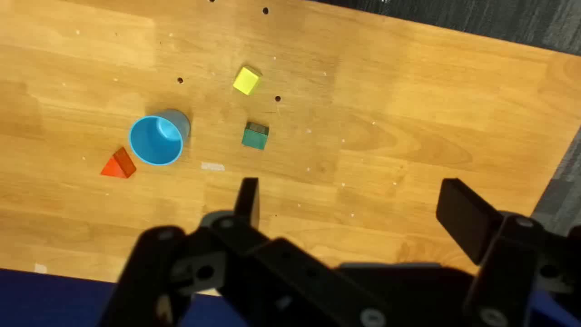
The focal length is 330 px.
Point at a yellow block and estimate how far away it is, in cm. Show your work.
Pixel: (247, 81)
Opposite edges: (240, 91), (252, 69)
Span in the image = sqrt((252 - 240)**2 + (91 - 69)**2) = 25 px
True span ~ 3.8 cm
Distance = focal length * true span / span in the image = 330 * 3.8 / 25 = 50.2 cm
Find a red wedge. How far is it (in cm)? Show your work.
Pixel: (118, 164)
Opposite edges: (110, 158), (129, 177)
Span in the image = sqrt((129 - 110)**2 + (177 - 158)**2) = 27 px
True span ~ 4.3 cm
Distance = focal length * true span / span in the image = 330 * 4.3 / 27 = 52.6 cm
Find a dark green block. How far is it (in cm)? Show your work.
Pixel: (255, 136)
Opposite edges: (252, 147), (258, 123)
Span in the image = sqrt((258 - 252)**2 + (147 - 123)**2) = 25 px
True span ~ 4.0 cm
Distance = focal length * true span / span in the image = 330 * 4.0 / 25 = 52.8 cm
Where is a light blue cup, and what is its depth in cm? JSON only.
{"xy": [157, 138], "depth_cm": 53.2}
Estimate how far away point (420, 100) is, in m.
0.538
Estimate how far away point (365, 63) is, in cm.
51.6
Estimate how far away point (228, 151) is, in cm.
58.1
